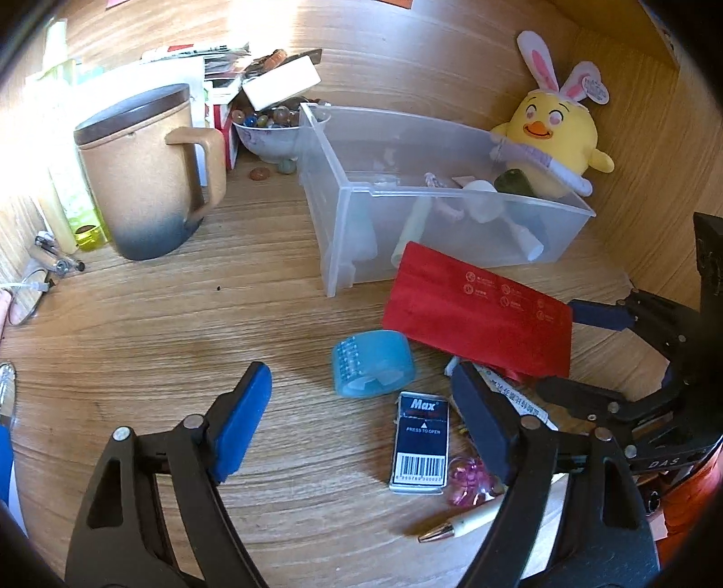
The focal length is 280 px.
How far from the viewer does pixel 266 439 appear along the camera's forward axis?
113 mm

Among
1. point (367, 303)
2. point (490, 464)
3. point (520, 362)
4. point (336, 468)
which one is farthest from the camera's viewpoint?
point (367, 303)

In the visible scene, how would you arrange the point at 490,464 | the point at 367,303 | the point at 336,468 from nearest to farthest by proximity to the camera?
1. the point at 490,464
2. the point at 336,468
3. the point at 367,303

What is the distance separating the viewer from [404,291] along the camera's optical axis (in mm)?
142

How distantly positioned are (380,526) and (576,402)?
117 mm

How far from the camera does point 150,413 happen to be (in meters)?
0.105

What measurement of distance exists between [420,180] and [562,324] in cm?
21.8

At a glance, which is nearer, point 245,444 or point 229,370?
point 245,444

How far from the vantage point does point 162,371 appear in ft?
0.396

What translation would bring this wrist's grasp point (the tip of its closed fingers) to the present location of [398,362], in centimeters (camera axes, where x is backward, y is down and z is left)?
(1.6, -0.5, -1.6)

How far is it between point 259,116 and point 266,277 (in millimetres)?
176

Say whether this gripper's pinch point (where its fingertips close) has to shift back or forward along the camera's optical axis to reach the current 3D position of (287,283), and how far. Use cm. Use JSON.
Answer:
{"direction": "forward", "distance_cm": 4.3}

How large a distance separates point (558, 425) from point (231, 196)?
319mm

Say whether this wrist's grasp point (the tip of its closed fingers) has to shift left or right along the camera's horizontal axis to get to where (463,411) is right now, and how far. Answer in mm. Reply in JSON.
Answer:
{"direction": "right", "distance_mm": 39}

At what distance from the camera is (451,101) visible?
329mm

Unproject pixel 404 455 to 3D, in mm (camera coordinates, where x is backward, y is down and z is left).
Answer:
(-112, 75, -20)

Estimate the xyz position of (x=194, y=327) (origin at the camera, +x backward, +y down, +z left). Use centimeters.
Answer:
(-14.2, 2.1, 9.9)

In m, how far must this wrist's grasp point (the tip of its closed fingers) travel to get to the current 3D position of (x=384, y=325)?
0.023

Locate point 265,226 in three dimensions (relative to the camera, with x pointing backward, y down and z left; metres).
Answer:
(-0.206, -0.052, 0.075)

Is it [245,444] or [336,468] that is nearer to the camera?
[245,444]

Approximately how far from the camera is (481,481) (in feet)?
0.348

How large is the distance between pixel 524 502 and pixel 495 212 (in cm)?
16.0

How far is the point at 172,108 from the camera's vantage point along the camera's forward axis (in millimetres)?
106

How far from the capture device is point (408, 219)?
5.60 inches

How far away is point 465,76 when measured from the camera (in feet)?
0.967

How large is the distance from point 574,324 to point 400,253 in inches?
6.99

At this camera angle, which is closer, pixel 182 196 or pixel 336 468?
pixel 336 468
